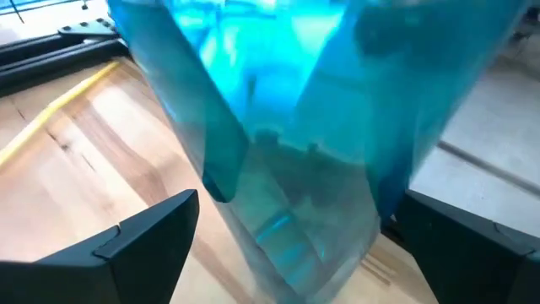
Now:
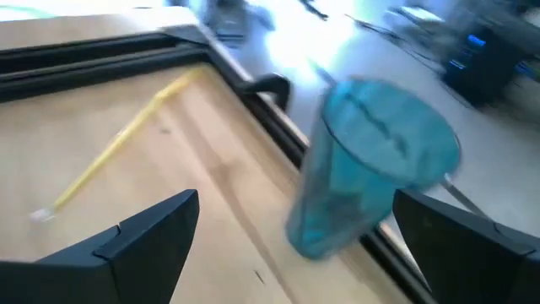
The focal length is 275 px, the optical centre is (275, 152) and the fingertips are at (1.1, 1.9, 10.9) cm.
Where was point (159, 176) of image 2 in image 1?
[52, 203]
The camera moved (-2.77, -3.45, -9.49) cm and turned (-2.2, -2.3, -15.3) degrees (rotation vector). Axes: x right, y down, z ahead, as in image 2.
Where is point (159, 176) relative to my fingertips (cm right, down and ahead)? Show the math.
Same point in image 1: (52, 203)
Lens distortion: small
With the camera's turn undone = (52, 203) rotated by (2.2, 2.3, 15.3) degrees = (66, 134)
Disparity in x = 66 − 159 = -93 px
Pixels from centre = 66 − 275 = -209 px
Depth = (focal length × move right − pixels from centre × move ahead) / disparity = (275 × (-2.77) − (-209) × (-9.49)) / (-93) = (-761.75 − 1983.41) / (-93) = -2745.16 / (-93) = 29.5 cm
Right of the camera ≈ -12.6 cm
Down from the camera ≈ 2.5 cm
Offset = (right, down, depth) − fingertips = (-12.6, 2.5, 29.5) − (1.1, 1.9, 10.9) = (-13.7, 0.6, 18.6) cm
Between the fingers? no
